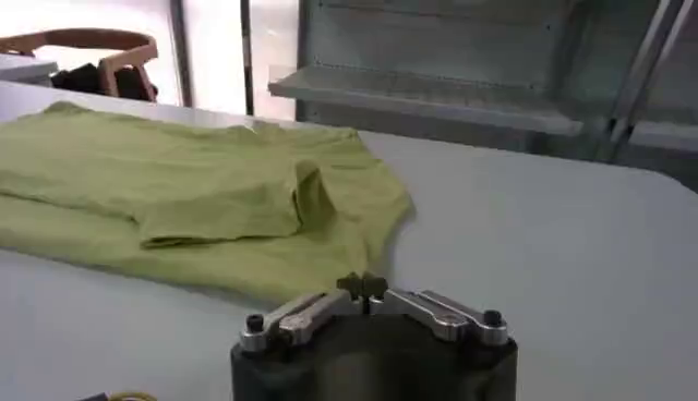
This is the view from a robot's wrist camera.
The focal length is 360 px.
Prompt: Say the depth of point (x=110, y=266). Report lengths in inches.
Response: 9.8 in

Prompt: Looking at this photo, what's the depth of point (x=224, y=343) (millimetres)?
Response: 201 mm

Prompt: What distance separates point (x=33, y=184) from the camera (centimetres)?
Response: 33.5 cm

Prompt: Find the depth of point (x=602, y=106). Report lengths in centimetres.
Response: 96.2 cm

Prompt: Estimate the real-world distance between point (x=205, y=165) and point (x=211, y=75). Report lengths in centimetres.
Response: 157.3 cm

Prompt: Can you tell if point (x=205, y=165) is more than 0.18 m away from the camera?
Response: yes

